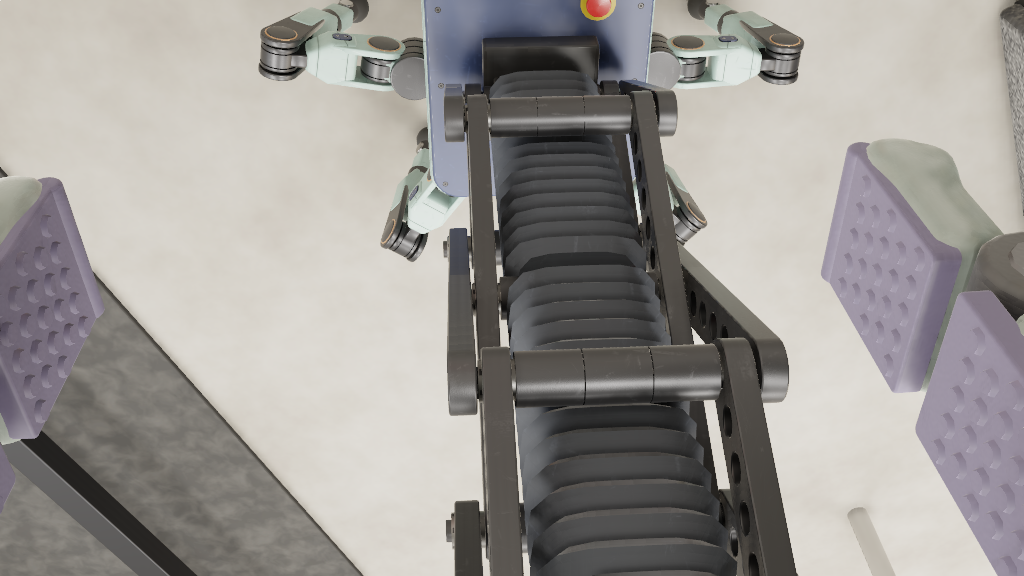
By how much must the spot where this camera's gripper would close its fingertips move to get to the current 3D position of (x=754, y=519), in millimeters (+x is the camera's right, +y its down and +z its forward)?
(175, 170, 535)

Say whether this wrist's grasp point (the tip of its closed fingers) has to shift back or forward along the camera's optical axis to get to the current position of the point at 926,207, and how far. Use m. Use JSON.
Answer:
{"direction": "back", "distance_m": 0.020}

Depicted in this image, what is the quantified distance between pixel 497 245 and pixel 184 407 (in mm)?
1159

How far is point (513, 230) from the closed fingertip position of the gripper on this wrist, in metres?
0.873

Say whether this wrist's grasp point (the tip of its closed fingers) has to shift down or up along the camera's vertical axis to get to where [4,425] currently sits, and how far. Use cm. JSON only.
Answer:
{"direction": "down", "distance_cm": 2.6}

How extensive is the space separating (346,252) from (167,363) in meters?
0.461

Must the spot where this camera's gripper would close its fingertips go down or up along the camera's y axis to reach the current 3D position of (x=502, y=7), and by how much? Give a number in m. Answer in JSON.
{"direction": "up", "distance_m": 0.363}

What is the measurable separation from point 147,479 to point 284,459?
309mm

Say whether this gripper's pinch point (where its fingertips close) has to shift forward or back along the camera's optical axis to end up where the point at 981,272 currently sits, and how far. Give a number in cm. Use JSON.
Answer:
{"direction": "back", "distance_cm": 3.0}

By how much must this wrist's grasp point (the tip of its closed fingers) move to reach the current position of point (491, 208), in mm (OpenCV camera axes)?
(-14, -72, 857)

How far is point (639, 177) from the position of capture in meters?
1.068

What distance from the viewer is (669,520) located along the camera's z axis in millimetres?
687

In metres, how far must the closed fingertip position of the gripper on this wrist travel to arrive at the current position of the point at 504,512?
0.555

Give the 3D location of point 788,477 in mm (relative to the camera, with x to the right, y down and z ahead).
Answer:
(667, 457, 2350)

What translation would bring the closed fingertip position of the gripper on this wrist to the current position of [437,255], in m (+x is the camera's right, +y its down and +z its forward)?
(-0.137, -0.054, 1.748)

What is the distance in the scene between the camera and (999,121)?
1.786 metres

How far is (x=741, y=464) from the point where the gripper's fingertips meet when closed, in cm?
60.4

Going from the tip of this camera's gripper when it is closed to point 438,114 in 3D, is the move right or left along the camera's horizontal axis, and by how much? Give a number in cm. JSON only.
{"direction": "left", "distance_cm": 9.7}

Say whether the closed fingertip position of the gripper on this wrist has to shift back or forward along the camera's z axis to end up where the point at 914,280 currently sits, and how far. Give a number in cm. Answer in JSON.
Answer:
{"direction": "back", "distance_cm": 2.2}

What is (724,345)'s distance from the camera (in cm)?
74.3
